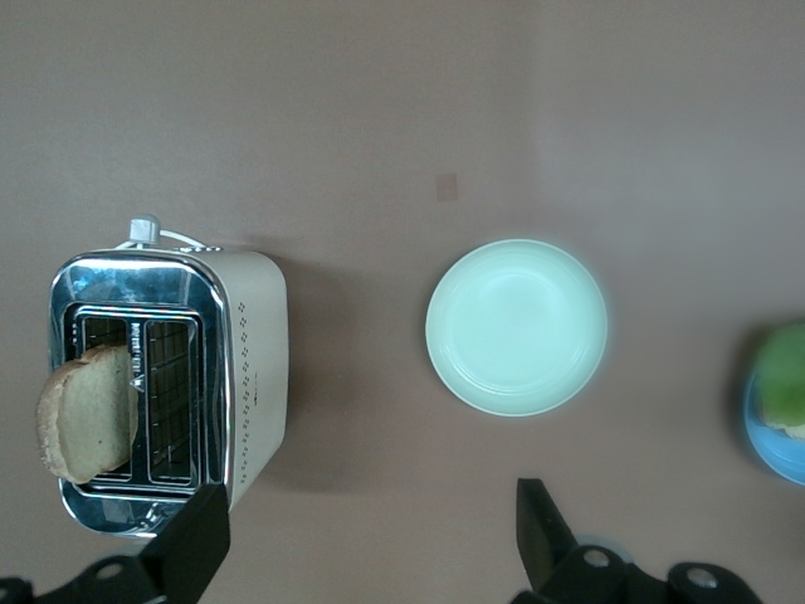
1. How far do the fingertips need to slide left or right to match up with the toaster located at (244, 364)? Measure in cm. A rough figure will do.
left: 13 cm
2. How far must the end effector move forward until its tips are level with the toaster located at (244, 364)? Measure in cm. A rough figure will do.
approximately 26 cm
